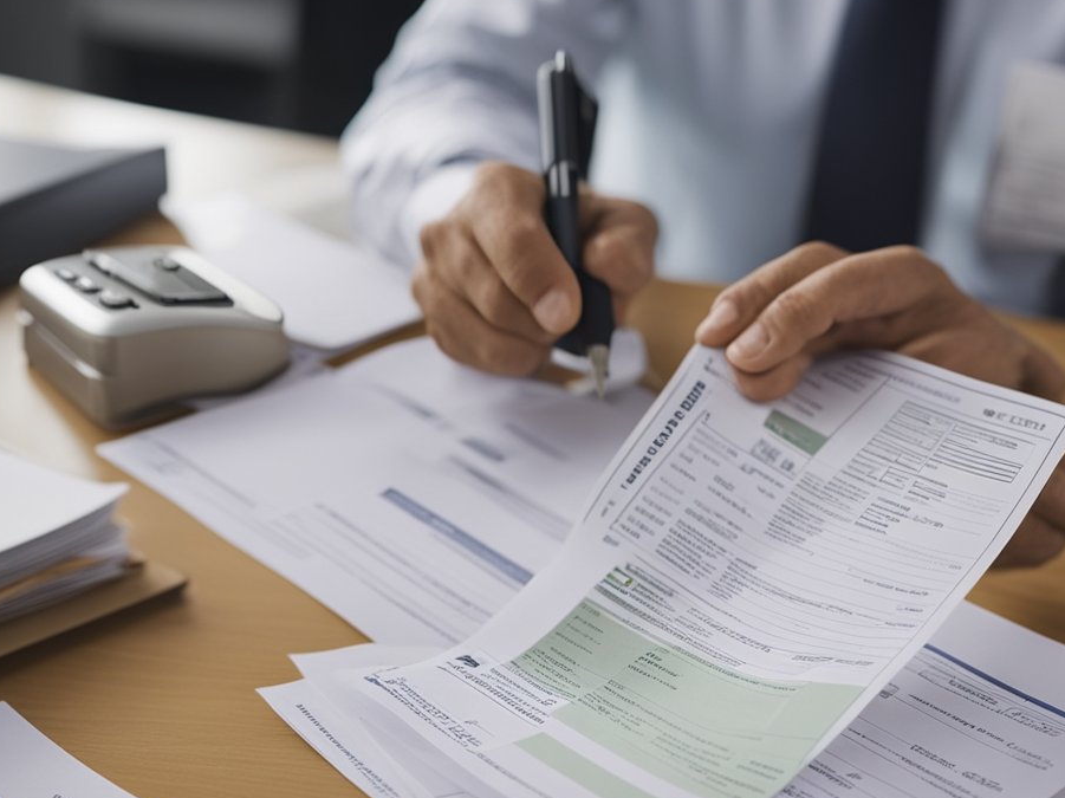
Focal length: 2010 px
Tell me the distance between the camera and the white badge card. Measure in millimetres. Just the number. 1010
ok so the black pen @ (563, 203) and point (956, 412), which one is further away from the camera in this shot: black pen @ (563, 203)
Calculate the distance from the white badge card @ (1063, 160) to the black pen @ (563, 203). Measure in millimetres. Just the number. 346
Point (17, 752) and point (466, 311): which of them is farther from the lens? point (466, 311)
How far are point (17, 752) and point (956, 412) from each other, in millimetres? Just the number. 318
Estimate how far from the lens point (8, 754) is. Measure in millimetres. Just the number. 590
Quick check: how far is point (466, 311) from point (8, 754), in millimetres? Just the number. 277
